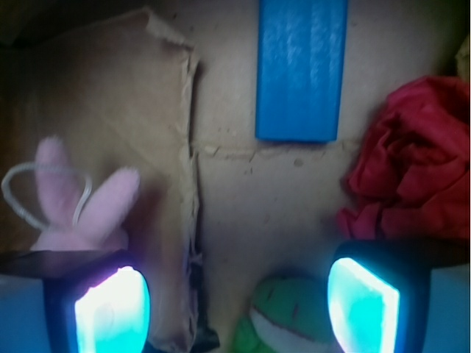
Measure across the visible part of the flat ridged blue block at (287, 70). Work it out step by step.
Actual size ≈ 3.0 cm
Edges: (257, 69), (342, 72)
Size in the image = √((342 − 257)² + (72 − 69)²) = 85 px
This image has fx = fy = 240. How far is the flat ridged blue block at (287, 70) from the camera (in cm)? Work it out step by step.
Depth = focal length × actual size / size in the image = 240 × 3.0 / 85 = 8.5 cm
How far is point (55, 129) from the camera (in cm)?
13.0
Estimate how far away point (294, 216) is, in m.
0.11
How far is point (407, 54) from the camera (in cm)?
8.9
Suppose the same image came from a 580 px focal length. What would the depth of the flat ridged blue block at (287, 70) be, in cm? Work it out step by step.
Depth = focal length × actual size / size in the image = 580 × 3.0 / 85 = 20.5 cm
